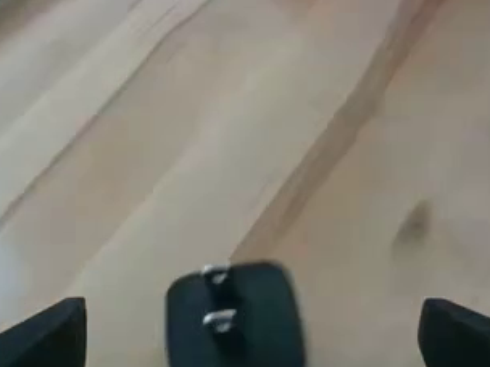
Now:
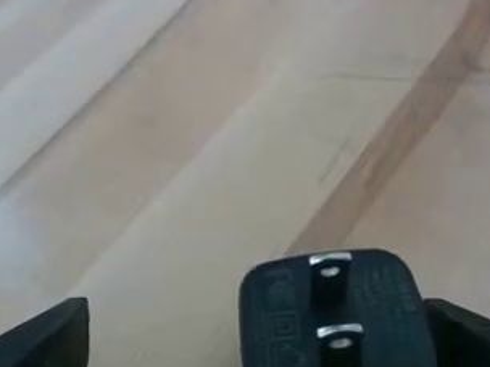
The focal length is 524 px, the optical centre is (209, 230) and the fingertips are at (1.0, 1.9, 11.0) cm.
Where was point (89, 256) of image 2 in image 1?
[65, 280]
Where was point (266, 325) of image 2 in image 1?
[184, 321]
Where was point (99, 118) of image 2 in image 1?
[71, 165]
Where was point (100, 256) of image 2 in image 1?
[75, 279]
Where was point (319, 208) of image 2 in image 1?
[249, 230]
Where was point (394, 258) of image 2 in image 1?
[273, 266]
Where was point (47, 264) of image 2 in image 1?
[30, 289]
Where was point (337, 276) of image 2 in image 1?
[225, 281]
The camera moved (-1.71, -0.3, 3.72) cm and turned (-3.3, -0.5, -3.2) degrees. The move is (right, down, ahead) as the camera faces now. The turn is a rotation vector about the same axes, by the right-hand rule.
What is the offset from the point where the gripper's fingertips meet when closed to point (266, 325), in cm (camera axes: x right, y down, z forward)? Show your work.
In image 1: (184, 321)
Lens distortion: small
Corrected for the turn = (184, 321) rotated by (3.3, 0.5, 3.2) degrees = (185, 289)
Shift in x = 185 − 266 = -81 px
Pixels from centre = 185 − 209 = -24 px
Depth = (focal length × move right − pixels from centre × move ahead) ÷ shift = (524 × (-1.71) − (-24) × 3.72) ÷ (-81) = (-896.04 − (-89.28)) ÷ (-81) = -806.76 ÷ (-81) = 10.0 cm
Right of the camera = (x − centre x) × depth ÷ focal length = (266 − 209) × 10.0 ÷ 524 = 1.1 cm
Down from the camera = (y − centre y) × depth ÷ focal length = (325 − 230) × 10.0 ÷ 524 = 1.8 cm
Offset = (right, down, depth) − fingertips = (1.1, 1.8, 10.0) − (1.0, 1.9, 11.0) = (0.1, -0.1, -1.0) cm
Between the fingers? yes
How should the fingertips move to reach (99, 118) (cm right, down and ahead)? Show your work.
In image 1: (71, 165)
Lens distortion: small
Corrected for the turn = (71, 165) rotated by (3.3, 0.5, 3.2) degrees = (79, 127)
Shift in x = 79 − 99 = -20 px
Pixels from centre = 79 − 209 = -130 px
Depth = (focal length × move right − pixels from centre × move ahead) ÷ shift = (524 × (-1.71) − (-130) × 3.72) ÷ (-20) = (-896.04 − (-483.6)) ÷ (-20) = -412.44 ÷ (-20) = 20.6 cm
Right of the camera = (x − centre x) × depth ÷ focal length = (99 − 209) × 20.6 ÷ 524 = -4.3 cm
Down from the camera = (y − centre y) × depth ÷ focal length = (118 − 230) × 20.6 ÷ 524 = -4.4 cm
Offset = (right, down, depth) − fingertips = (-4.3, -4.4, 20.6) − (1.0, 1.9, 11.0) = (-5.3, -6.3, 9.6) cm
Between the fingers? no
